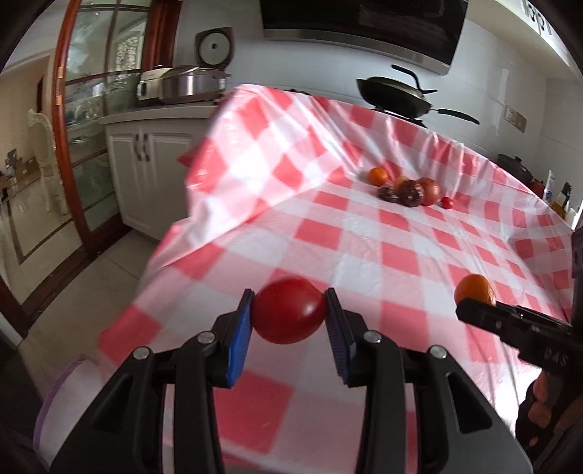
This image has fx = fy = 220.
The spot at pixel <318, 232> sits twenty-nine centimetres from the camera.
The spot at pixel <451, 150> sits forty-one centimetres from the camera.
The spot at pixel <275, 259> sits twenty-three centimetres from the camera.
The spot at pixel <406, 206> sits forty-two centimetres from the camera.
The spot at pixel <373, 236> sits thirty centimetres from the camera.
